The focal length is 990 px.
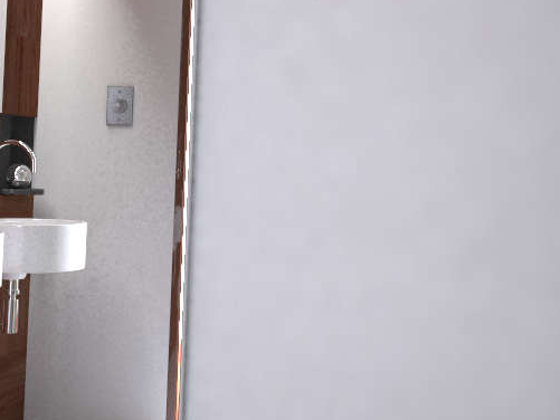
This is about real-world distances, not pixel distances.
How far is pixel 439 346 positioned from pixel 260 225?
1.04 feet

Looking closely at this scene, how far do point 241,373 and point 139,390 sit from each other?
0.50 feet

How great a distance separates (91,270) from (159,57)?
13.2 inches

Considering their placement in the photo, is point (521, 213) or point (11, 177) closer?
point (521, 213)

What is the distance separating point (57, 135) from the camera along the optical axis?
1536 mm

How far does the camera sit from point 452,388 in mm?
1444

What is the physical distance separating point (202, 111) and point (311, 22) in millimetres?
212

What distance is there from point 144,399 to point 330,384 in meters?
0.28

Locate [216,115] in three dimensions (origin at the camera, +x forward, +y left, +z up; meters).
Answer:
(1.51, 0.10, 0.14)

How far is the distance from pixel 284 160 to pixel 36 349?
470 millimetres

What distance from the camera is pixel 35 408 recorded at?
1557 mm

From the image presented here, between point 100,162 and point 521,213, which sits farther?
point 100,162

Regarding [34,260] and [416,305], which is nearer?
[416,305]

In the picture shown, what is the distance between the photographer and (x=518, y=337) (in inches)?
56.0

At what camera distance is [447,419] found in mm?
1447

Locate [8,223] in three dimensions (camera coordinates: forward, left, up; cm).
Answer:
(156, 41, -2)

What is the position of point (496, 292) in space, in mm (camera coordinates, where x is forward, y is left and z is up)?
(1425, -313, -119)

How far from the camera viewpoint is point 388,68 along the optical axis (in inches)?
57.0

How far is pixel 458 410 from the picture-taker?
1.44m

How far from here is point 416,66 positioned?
56.6 inches

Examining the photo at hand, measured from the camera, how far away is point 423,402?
57.2 inches
